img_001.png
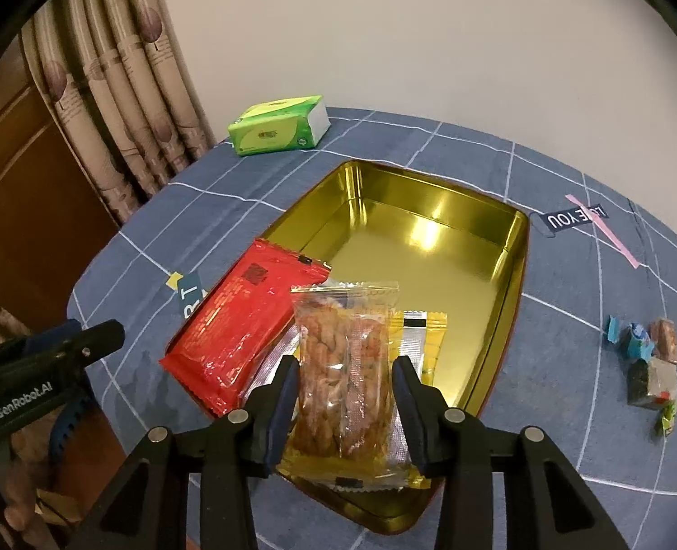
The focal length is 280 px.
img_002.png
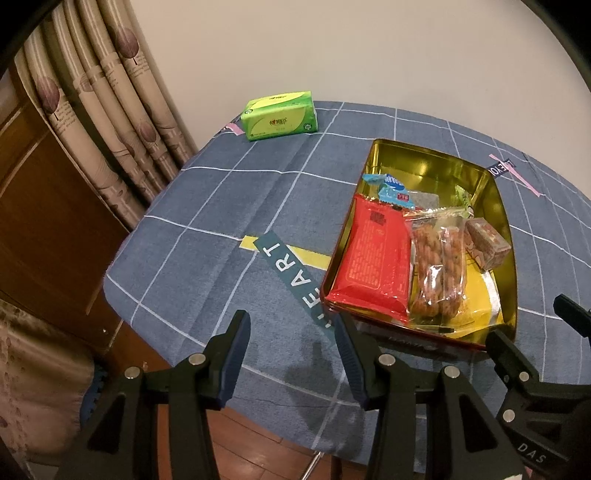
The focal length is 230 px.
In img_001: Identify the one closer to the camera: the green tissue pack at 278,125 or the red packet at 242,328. The red packet
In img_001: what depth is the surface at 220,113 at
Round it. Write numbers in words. Sixty-seven centimetres
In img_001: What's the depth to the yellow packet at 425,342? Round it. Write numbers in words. Thirteen centimetres
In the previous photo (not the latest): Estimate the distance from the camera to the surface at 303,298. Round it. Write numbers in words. Thirteen centimetres
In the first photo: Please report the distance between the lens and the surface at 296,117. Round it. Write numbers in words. Thirty-three centimetres
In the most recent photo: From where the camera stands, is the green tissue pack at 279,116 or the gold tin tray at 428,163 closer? The gold tin tray
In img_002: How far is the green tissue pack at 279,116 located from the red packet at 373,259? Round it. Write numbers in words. Thirty-two centimetres
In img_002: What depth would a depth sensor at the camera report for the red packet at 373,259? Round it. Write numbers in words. Sixteen centimetres
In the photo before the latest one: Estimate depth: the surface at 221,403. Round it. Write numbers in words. Thirteen centimetres
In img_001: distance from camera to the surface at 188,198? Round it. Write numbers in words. Thirty-six centimetres
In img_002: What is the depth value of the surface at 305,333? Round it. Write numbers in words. Nineteen centimetres
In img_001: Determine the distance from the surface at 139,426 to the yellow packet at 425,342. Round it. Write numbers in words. Twenty-three centimetres
